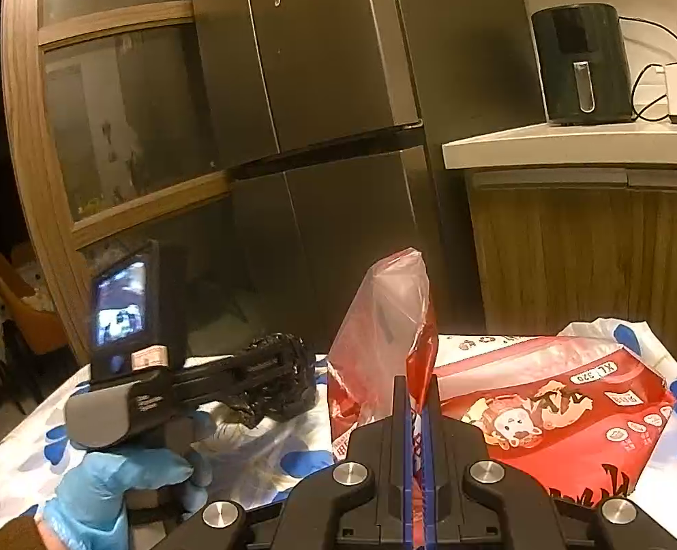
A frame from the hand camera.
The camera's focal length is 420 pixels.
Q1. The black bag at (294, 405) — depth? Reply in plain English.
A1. Along the camera's viewing axis, the black bag at (294, 405) is 0.323 metres out.

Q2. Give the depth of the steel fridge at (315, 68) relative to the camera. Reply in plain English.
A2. Seen from the camera, the steel fridge at (315, 68) lies at a depth of 0.774 metres.

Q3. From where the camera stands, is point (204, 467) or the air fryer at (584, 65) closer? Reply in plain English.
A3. From the camera's viewpoint, the closer of point (204, 467) and the air fryer at (584, 65) is point (204, 467).

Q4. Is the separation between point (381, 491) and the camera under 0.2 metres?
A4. yes

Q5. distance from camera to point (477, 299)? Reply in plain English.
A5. The camera sees point (477, 299) at a depth of 0.875 metres.

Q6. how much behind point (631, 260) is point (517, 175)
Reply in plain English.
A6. The depth of point (517, 175) exceeds that of point (631, 260) by 0.112 metres.

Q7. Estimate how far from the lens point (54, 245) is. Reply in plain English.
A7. Point (54, 245) appears at a camera distance of 0.964 metres.

